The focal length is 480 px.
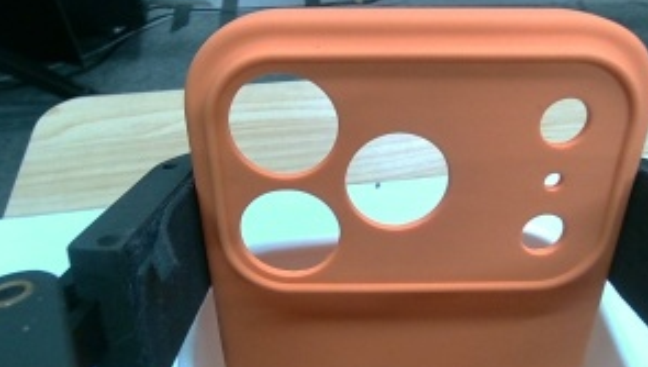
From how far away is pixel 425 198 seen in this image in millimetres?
241

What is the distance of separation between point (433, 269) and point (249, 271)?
34mm

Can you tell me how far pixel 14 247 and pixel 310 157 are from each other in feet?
0.51

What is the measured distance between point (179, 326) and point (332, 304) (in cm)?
2.7

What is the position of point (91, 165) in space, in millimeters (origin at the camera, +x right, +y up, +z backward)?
(-133, 10, -282)

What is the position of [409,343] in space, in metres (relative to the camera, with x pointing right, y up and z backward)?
(0.017, -0.032, -0.094)

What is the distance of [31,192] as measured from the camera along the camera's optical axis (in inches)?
10.72

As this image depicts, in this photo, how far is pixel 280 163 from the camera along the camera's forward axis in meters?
0.28

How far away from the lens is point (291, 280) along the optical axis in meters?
0.09

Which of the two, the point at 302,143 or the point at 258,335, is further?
the point at 302,143

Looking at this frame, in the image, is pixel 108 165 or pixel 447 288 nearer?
pixel 447 288

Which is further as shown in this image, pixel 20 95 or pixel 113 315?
pixel 20 95

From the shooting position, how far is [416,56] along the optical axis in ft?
0.23

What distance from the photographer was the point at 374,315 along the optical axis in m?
0.09

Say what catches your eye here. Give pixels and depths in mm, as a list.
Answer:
- orange phone case (418, 238): 85 mm

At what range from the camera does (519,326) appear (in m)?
0.09

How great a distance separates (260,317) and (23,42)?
4.100 feet

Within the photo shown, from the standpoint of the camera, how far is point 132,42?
4.481 ft
